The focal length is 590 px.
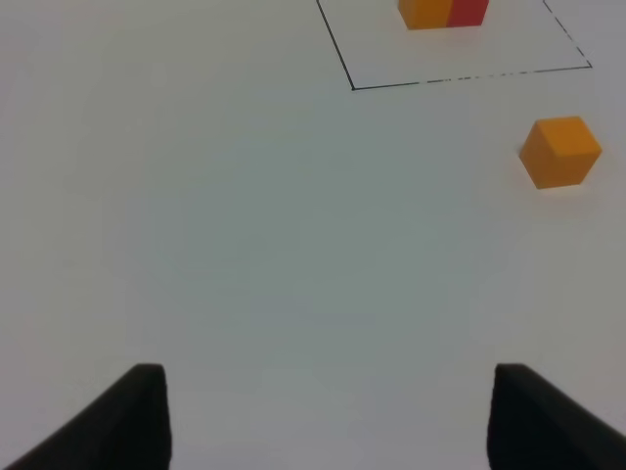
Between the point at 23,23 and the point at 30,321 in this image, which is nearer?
the point at 30,321

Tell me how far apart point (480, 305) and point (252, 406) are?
13.9cm

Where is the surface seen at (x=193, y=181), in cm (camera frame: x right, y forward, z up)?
(-8.1, 38.2, 3.7)

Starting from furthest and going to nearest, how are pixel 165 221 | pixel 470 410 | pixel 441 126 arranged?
pixel 441 126 > pixel 165 221 > pixel 470 410

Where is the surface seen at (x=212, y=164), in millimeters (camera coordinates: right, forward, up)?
(-70, 393, 50)

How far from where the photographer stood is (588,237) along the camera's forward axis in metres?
0.374

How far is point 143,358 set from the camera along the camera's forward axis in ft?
1.002

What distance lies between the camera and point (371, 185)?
39.0 cm

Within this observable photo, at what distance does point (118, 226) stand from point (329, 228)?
4.97 inches

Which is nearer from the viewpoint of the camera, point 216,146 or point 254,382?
point 254,382

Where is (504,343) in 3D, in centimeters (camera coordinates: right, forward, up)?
(10.1, 32.4, -5.7)

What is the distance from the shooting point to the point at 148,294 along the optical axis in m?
0.329

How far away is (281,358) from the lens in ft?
1.017

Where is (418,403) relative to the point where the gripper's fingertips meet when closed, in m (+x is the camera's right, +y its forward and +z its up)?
(0.047, 0.176, -0.053)

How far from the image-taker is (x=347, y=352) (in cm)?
31.4

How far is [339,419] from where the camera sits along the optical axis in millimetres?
292

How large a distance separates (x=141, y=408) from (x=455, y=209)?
0.307 meters

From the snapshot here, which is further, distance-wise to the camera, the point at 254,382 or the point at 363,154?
the point at 363,154

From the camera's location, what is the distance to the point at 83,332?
1.024 ft

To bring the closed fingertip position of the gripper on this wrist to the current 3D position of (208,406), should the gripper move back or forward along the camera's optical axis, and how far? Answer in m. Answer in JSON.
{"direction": "forward", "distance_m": 0.168}

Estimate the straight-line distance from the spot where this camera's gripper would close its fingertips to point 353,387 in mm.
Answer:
185

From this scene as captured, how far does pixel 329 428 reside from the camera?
289 mm

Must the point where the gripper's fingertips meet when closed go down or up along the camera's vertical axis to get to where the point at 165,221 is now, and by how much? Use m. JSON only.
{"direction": "up", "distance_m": 0.041}

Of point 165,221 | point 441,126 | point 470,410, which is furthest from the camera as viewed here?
point 441,126

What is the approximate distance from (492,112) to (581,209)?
101 millimetres

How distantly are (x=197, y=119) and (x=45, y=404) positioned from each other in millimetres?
213

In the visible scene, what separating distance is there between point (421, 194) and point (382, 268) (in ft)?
0.220
